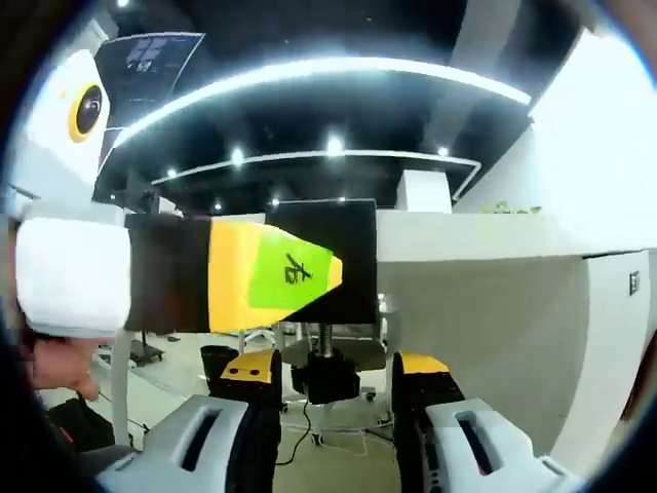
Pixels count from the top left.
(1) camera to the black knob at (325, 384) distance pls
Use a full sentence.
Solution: In camera coordinates, the black knob at (325, 384) has a depth of 9.6 cm.
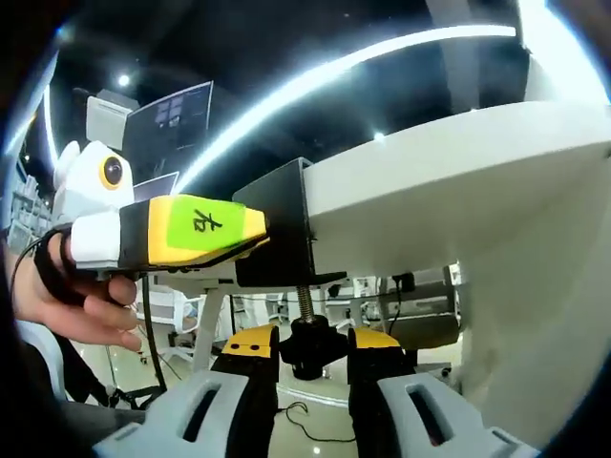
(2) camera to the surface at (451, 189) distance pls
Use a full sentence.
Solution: In camera coordinates, the surface at (451, 189) has a depth of 6.0 cm.
